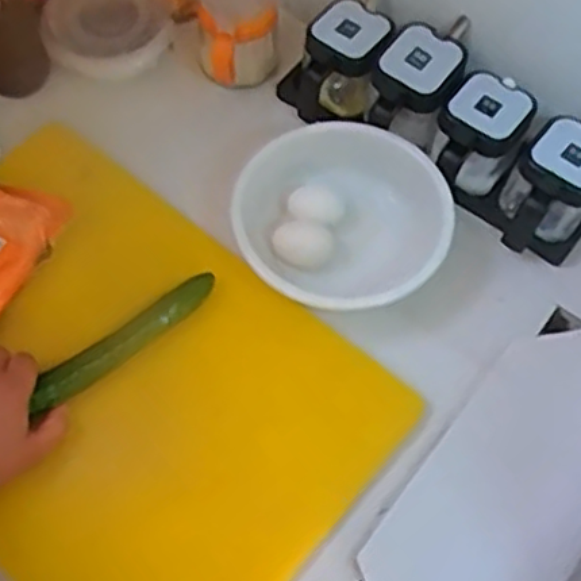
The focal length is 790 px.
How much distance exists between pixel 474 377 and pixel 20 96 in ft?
1.850

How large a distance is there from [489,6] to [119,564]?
596mm

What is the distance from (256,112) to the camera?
33.74 inches

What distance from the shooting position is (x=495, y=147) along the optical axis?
0.737m

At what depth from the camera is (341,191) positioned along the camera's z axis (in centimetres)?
75.1

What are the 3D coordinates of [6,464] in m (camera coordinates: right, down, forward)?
(-0.220, 0.135, 0.600)

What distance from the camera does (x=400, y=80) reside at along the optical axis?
739 millimetres

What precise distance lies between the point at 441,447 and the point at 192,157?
42.7 cm

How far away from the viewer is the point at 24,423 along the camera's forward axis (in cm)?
63.3

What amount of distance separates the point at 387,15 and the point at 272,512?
481mm

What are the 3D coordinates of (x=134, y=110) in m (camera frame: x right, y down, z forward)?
(-0.170, -0.196, 0.852)

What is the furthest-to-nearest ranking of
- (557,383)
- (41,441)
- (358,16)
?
(358,16), (557,383), (41,441)

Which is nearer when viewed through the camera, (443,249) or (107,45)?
(443,249)

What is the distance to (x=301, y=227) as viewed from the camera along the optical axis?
2.478 feet

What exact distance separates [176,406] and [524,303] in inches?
12.94

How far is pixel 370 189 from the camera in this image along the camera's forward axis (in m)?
0.745

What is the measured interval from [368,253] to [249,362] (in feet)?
0.492

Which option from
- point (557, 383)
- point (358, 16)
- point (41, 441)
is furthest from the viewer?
point (358, 16)

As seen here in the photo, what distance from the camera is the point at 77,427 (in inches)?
26.14

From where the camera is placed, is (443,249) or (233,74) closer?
(443,249)

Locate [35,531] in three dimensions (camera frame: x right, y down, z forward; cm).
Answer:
(-21.0, 19.9, 64.1)

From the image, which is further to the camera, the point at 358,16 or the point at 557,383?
the point at 358,16

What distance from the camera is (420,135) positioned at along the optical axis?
782 millimetres
